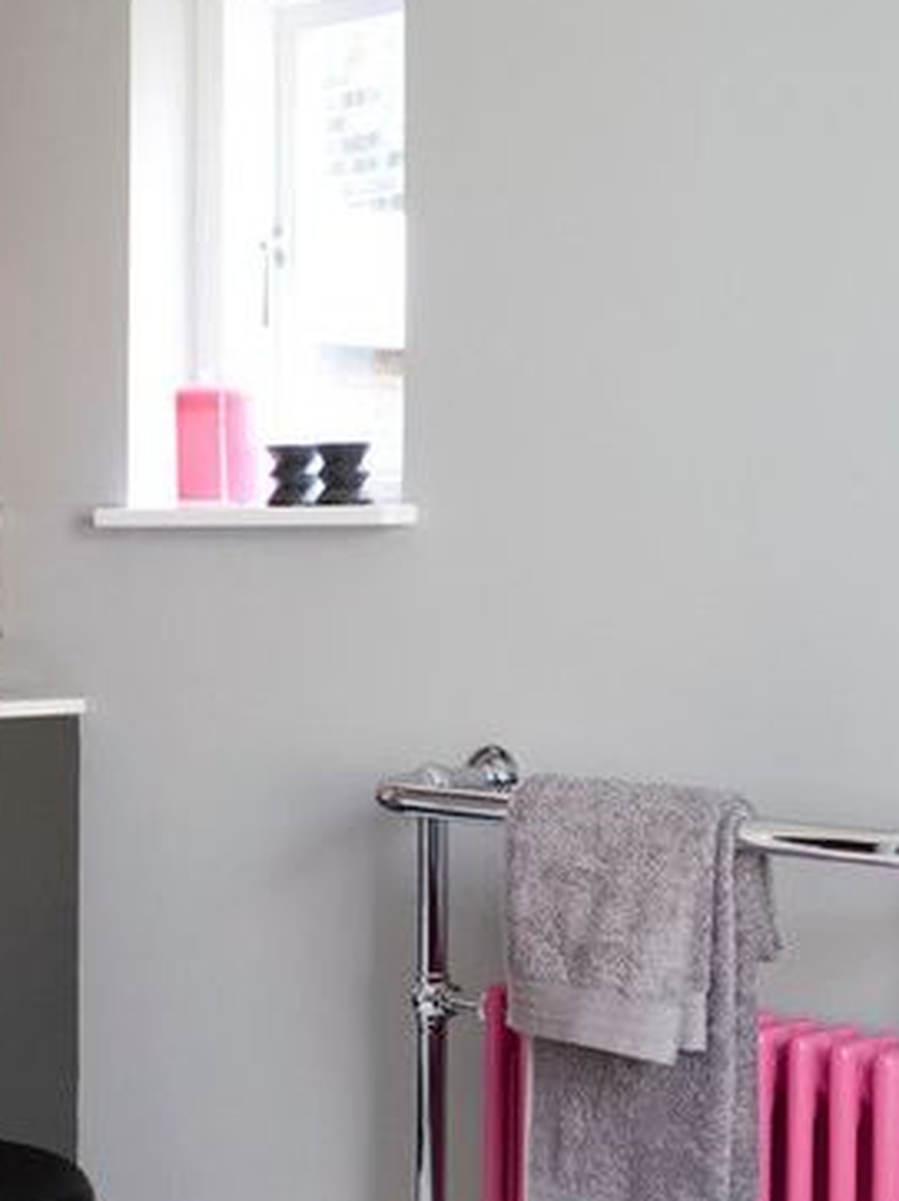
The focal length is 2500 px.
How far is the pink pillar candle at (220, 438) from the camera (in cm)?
322.5
